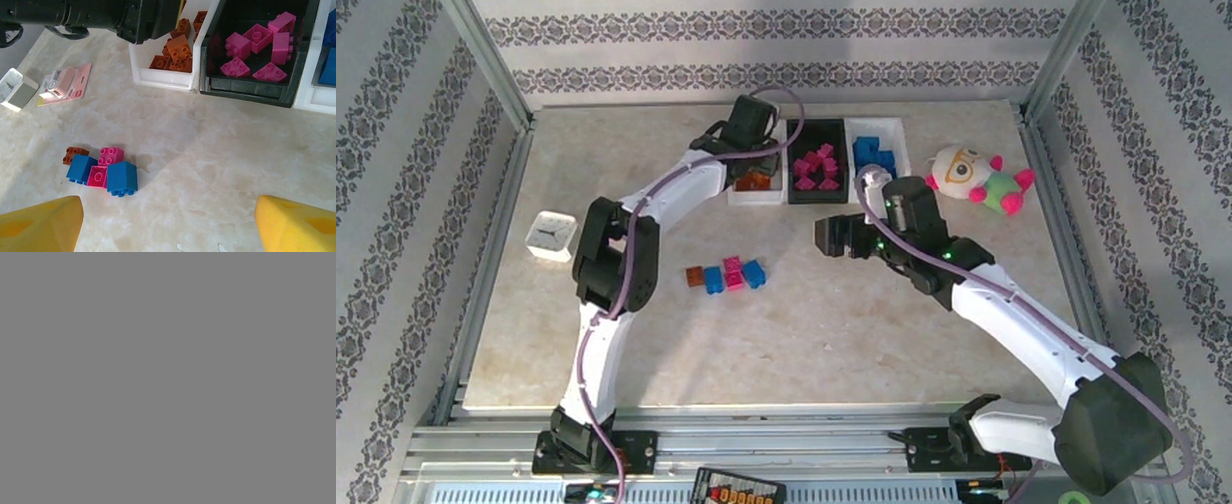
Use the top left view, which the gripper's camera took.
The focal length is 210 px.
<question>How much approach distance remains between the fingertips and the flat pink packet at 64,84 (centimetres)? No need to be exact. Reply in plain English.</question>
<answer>The fingertips would draw level with the flat pink packet at 64,84 after a forward move of 38 centimetres.</answer>
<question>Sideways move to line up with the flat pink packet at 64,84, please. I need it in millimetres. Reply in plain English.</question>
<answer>The arm's lateral step to align the jaws with the flat pink packet at 64,84 is 224 millimetres to the left.</answer>
